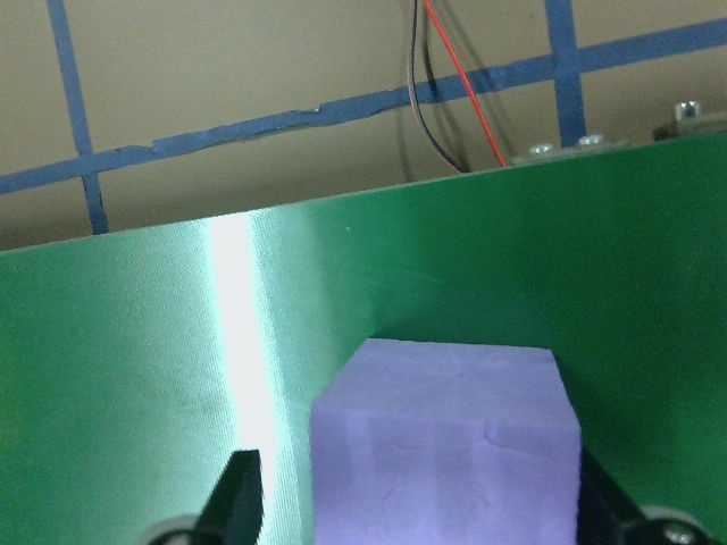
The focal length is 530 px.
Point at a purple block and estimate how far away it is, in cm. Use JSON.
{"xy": [443, 443], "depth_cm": 12.2}
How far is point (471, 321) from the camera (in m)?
0.166
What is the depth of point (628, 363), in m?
0.157
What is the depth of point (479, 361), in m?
0.153
